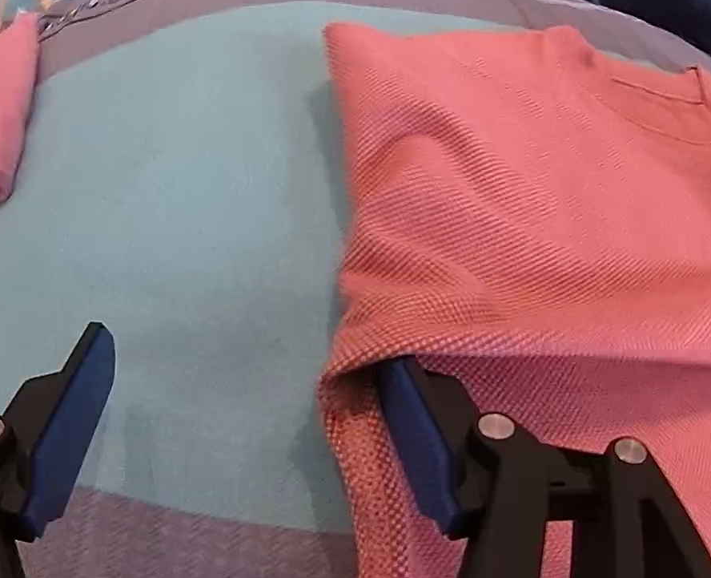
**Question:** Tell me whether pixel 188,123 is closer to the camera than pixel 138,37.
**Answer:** Yes

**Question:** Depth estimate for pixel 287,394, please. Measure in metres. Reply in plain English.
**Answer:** 0.131 metres from the camera.

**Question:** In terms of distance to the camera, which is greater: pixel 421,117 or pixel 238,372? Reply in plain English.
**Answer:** Pixel 421,117 sits farther back.

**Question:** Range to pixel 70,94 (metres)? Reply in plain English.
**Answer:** Somewhere near 0.247 metres.

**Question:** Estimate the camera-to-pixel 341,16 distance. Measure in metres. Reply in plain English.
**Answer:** The depth is 0.232 metres.

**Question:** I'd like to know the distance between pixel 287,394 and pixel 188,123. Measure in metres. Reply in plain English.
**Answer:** The distance is about 0.128 metres.

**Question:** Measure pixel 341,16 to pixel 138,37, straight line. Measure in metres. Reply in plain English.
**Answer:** Looks like 0.131 metres.

